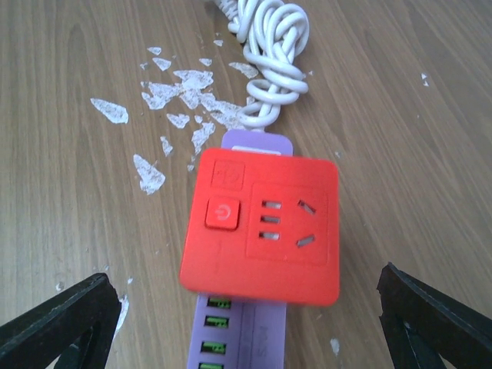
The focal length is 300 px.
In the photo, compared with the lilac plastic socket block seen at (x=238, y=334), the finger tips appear higher.
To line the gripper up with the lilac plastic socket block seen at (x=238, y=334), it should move 0.5 centimetres to the left and 6.5 centimetres down.
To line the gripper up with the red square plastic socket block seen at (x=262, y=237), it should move 0.5 centimetres to the right and 0.3 centimetres up.
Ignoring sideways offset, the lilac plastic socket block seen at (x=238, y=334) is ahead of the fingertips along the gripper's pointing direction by 3.3 centimetres.
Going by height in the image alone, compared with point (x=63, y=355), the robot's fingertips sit higher.
